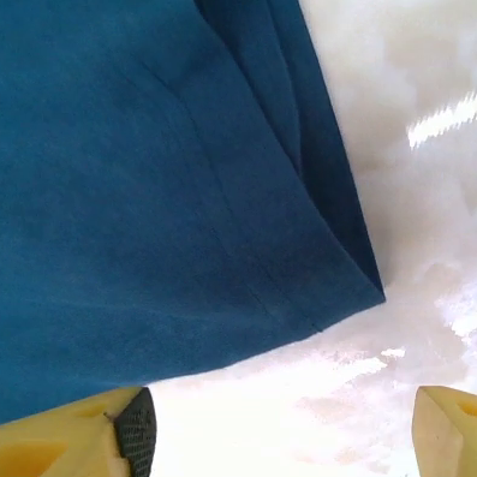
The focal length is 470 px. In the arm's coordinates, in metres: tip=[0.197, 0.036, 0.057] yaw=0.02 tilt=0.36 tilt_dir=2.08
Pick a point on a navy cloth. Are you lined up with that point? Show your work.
Navy cloth: pixel (129, 208)
Spot straight below the gripper: (310, 329)
Error right in the picture ≈ -0.053 m
Error up in the picture ≈ 0.035 m
Picture right, in the arm's axes = (cos(yaw), sin(yaw)) = (cos(0.02), sin(0.02)) = (1.000, 0.020)
Picture up, in the arm's axes = (-sin(yaw), cos(yaw)) = (-0.020, 1.000)
Move = error right × picture right + error up × picture up = -0.053 × (1.000, 0.020) + 0.035 × (-0.020, 1.000) = (-0.054, 0.034) m
Target = tip + move = (0.197, 0.036) + (-0.054, 0.034) = (0.143, 0.070) m
Distance to move = √((-0.054)² + 0.034²) = 0.064 m
Lined up (within 0.02 m)? 0.064 ≥ 0.02, so no
